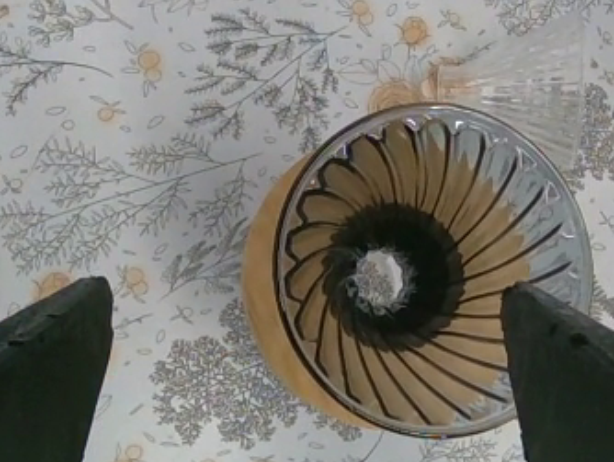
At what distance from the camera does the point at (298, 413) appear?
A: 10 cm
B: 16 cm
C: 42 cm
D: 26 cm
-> C
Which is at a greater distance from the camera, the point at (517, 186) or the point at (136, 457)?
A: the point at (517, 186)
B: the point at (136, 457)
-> B
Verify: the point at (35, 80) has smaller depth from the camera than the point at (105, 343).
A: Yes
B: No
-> B
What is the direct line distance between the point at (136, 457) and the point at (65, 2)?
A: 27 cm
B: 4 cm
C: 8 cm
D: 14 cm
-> A
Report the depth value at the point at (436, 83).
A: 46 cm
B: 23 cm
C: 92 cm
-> A
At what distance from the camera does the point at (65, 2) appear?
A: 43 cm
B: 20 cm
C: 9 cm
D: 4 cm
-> A
